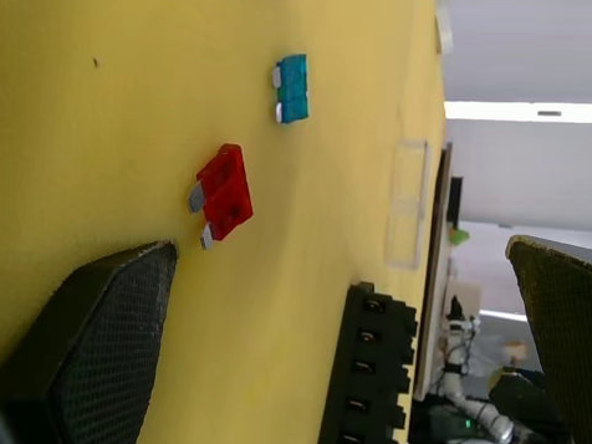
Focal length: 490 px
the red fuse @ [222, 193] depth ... 11 centimeters
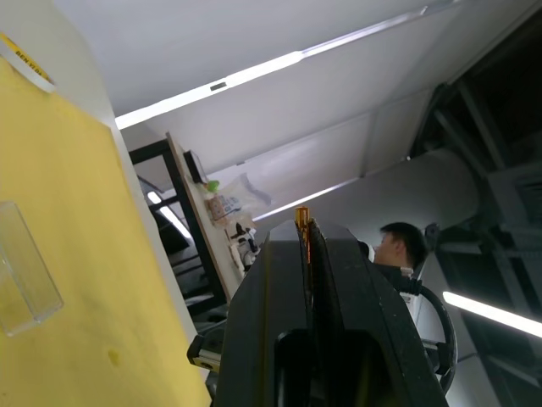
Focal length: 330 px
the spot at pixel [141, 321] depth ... 43 centimeters
